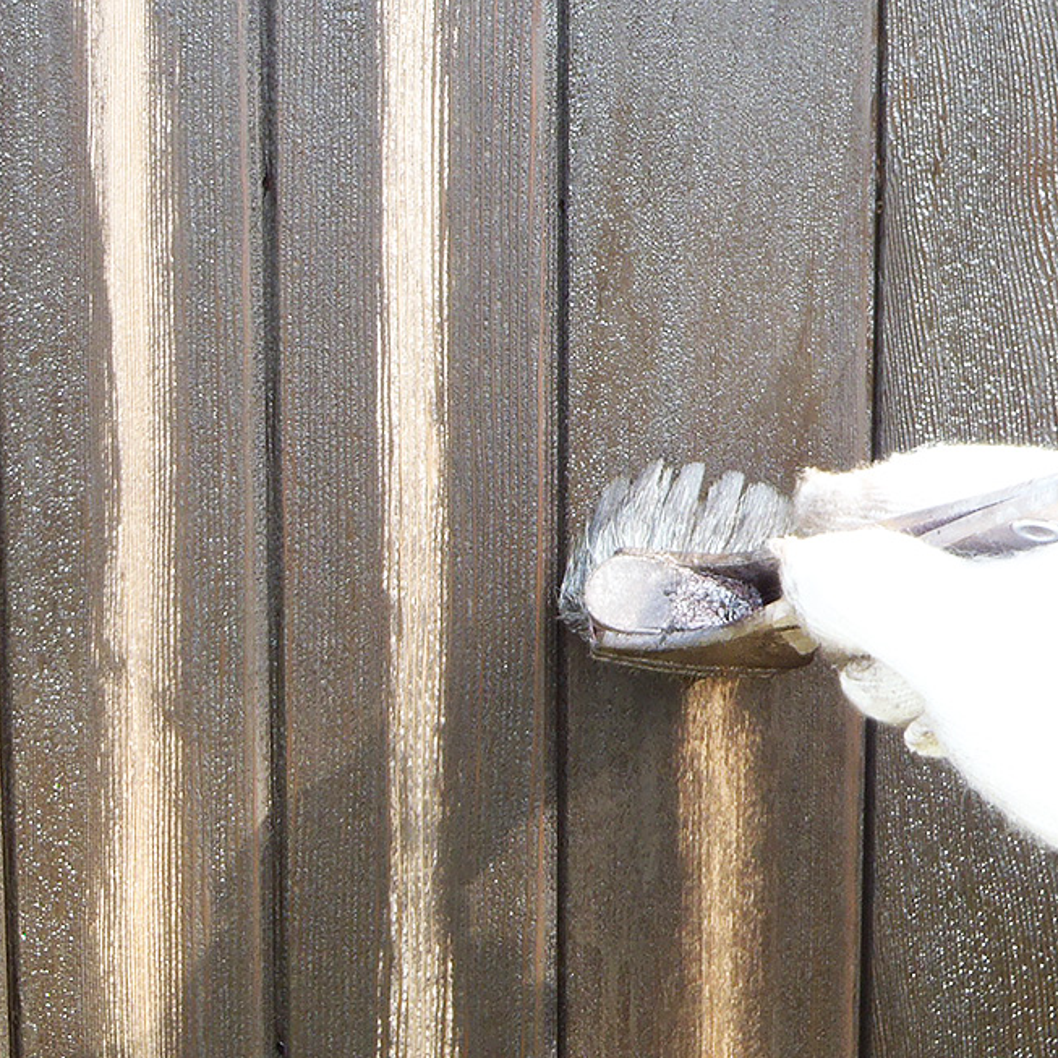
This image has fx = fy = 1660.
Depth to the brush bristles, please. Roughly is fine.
Around 27 inches.
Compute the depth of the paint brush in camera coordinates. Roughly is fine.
Approximately 25 inches.
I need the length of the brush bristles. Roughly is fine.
3 inches.
